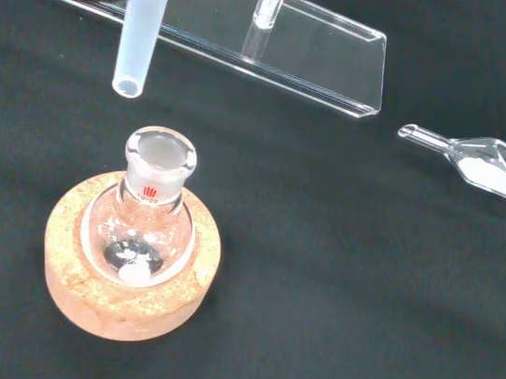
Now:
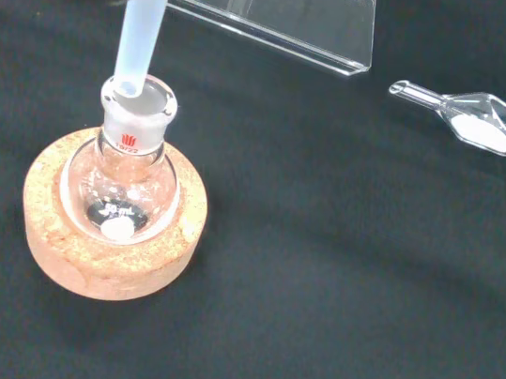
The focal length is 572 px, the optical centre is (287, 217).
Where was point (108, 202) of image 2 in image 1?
[126, 247]
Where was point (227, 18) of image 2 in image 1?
[242, 61]
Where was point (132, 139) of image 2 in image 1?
[153, 191]
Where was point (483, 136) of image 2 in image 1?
[490, 180]
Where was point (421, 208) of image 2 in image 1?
[428, 251]
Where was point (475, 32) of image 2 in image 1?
[483, 75]
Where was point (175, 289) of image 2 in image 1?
[186, 330]
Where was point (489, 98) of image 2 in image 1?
[496, 142]
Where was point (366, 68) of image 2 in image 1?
[376, 111]
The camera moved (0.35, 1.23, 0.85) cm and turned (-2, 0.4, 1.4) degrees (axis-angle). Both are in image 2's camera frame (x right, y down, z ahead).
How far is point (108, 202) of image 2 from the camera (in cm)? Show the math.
In image 1: (126, 247)
Lens distortion: small
Without the rotation = (126, 247) rotated by (2, -0.4, -1.4) degrees = (122, 231)
Parallax in y = 231 - 202 = 29 px
Pixels from centre = 231 - 217 = 14 px
Depth = (focal length * move down - pixels from centre * move ahead) / parallax = (572 * 1.23 - 14 * 0.85) / 29 = (703.56 - 11.9) / 29 = 691.66 / 29 = 23.9 cm
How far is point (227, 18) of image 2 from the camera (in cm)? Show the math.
In image 1: (242, 61)
Lens distortion: small
Without the rotation = (242, 61) rotated by (2, -0.4, -1.4) degrees = (233, 40)
Parallax in y = 40 - 18 = 22 px
Pixels from centre = 40 - 217 = -177 px
Depth = (focal length * move down - pixels from centre * move ahead) / parallax = (572 * 1.23 - (-177) * 0.85) / 22 = (703.56 - (-150.45)) / 22 = 854.01 / 22 = 38.8 cm
